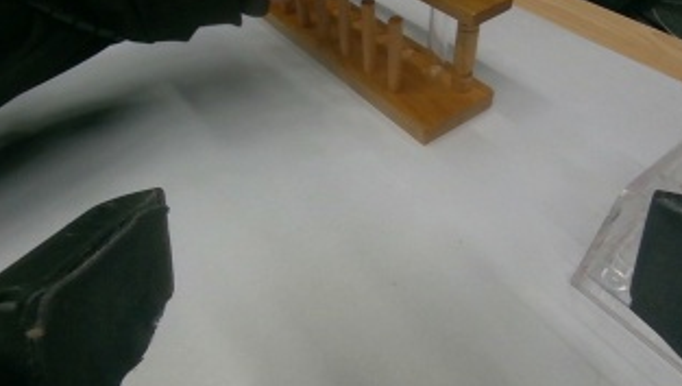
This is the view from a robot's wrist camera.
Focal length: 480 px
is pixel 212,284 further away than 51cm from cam No.
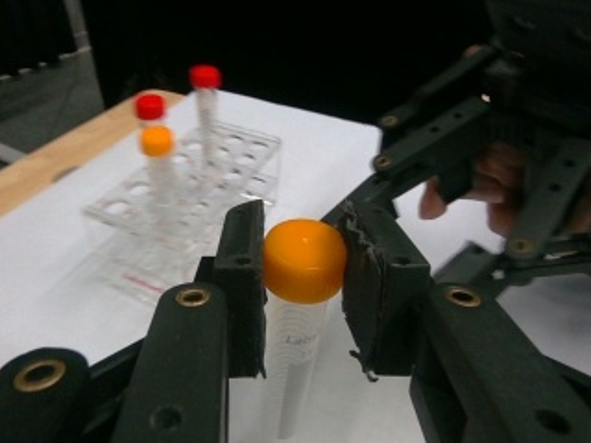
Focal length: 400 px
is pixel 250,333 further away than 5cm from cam Yes.
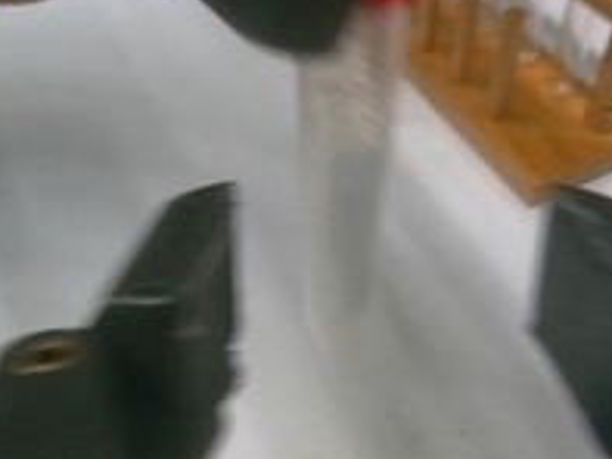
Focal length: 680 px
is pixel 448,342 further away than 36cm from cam No.
